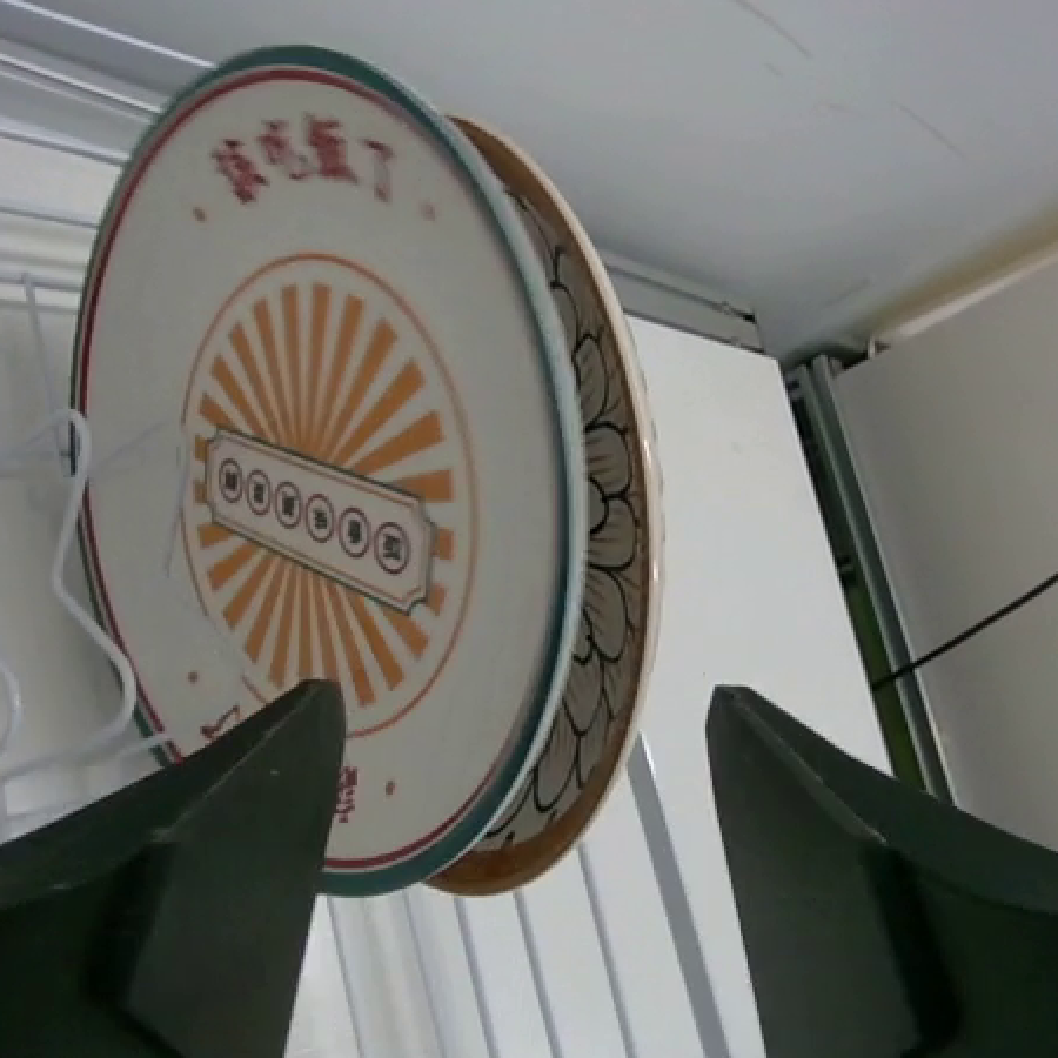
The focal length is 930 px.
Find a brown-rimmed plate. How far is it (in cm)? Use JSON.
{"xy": [605, 537], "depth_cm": 19.6}
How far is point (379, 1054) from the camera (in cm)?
32.1
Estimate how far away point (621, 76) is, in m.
0.484
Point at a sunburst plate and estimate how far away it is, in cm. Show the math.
Pixel: (327, 466)
Endpoints: (305, 48), (356, 893)
Apparent span = sqrt((356 - 305)**2 + (893 - 48)**2) = 847 px
Real span ~ 19.8 cm
Distance from the camera = focal length * real span / apparent span = 930 * 19.8 / 847 = 21.7 cm
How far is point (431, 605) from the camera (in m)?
0.213
